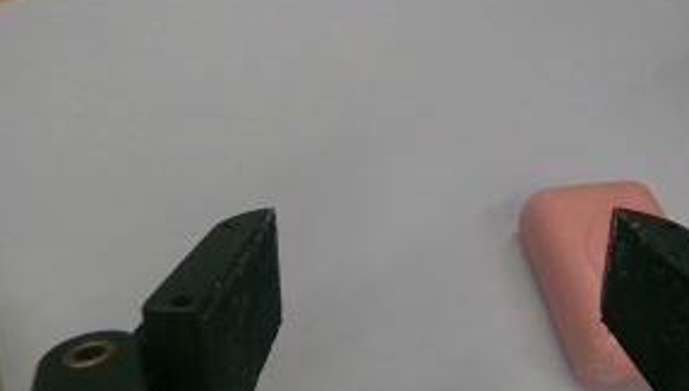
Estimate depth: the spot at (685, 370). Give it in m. The depth is 0.074 m.
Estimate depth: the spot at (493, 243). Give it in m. The depth is 0.216 m.
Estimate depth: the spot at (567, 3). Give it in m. The depth is 0.328 m.
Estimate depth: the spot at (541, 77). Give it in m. The depth is 0.282 m.
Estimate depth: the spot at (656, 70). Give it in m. The depth is 0.286 m.
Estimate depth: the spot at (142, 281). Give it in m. The depth is 0.208 m.
